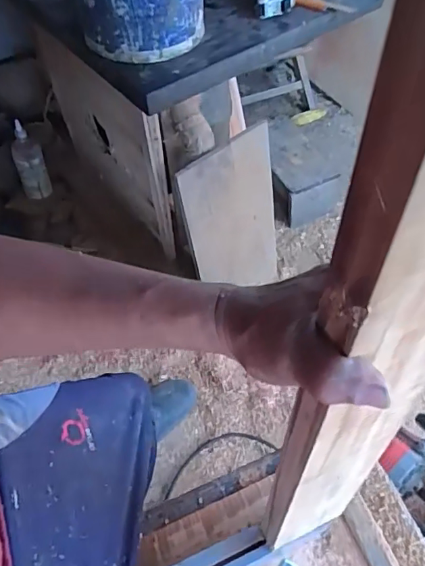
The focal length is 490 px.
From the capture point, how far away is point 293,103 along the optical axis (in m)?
2.017

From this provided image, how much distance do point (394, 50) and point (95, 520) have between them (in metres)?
0.573

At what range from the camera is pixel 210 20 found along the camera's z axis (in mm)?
744

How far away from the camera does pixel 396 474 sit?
1047 mm

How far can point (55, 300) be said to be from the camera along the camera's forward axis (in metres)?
0.322

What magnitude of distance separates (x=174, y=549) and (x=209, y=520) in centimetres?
5.5

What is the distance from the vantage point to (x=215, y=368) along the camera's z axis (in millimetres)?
1330

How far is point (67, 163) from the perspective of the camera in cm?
168.6

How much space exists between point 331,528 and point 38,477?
1.229 ft

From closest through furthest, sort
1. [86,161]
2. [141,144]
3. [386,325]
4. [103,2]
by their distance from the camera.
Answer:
[386,325], [103,2], [141,144], [86,161]

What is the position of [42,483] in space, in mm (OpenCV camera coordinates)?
(-182, 214, 548)

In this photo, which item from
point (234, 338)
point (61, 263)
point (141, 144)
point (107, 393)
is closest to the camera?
point (234, 338)

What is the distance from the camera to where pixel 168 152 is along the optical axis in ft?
3.508

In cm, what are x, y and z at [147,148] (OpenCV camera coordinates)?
(-14.3, -29.6, 107.4)

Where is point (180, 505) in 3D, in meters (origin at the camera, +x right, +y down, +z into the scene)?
(-0.043, 0.307, 0.698)

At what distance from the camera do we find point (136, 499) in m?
0.630

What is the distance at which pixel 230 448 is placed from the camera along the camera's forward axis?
120.7 cm

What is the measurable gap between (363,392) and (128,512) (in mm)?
475

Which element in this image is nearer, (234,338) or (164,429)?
(234,338)

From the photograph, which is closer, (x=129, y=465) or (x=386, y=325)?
(x=386, y=325)

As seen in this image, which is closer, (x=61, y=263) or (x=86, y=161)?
(x=61, y=263)

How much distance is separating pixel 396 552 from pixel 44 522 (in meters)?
0.451

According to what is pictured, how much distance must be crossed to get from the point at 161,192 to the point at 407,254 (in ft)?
3.344
